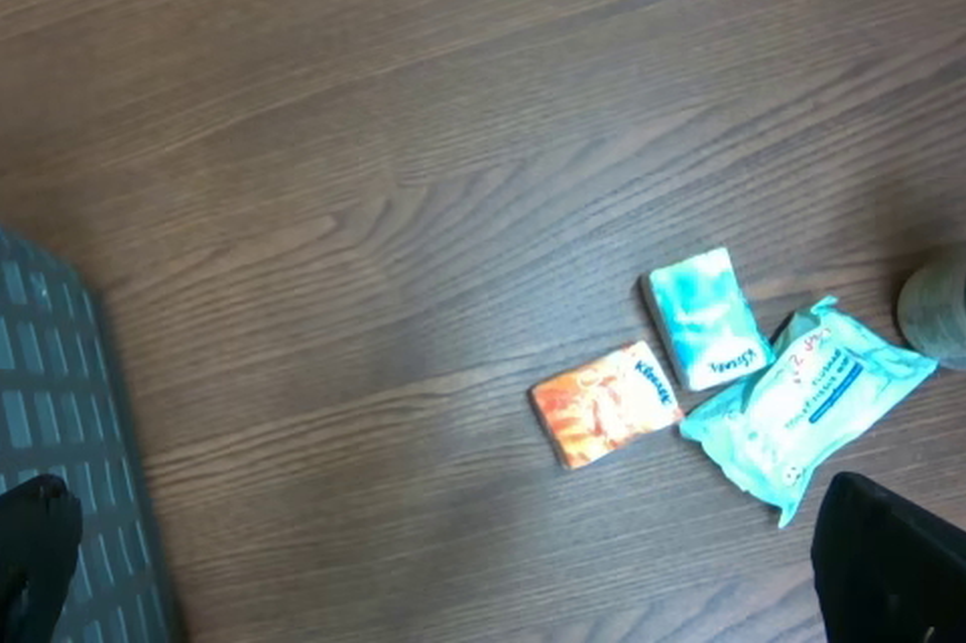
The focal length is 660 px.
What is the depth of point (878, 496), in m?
0.08
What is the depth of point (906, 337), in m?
0.39
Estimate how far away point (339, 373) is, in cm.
42.4
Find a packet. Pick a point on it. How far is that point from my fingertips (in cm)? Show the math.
Where the fingertips would meet: pixel (419, 513), depth ~ 9.5 cm
Packet: pixel (783, 418), depth ~ 36.7 cm
Ahead = object depth - fingertip depth = 36.7 - 9.5 = 27.2 cm
Right of the fingertips ~ 20.3 cm
Down from the fingertips ~ 4.3 cm
Total distance = sqrt(ahead**2 + right**2 + down**2) = sqrt(27.2**2 + 20.3**2 + 4.3**2) = 34.2 cm
